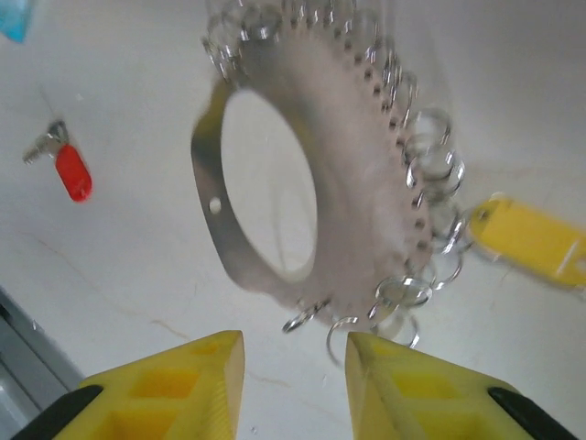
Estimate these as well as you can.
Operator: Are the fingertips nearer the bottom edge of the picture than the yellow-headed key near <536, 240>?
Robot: Yes
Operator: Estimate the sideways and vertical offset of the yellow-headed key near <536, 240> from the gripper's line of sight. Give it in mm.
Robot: Right 95mm and up 2mm
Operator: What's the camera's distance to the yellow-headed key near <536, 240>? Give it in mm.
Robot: ~141mm
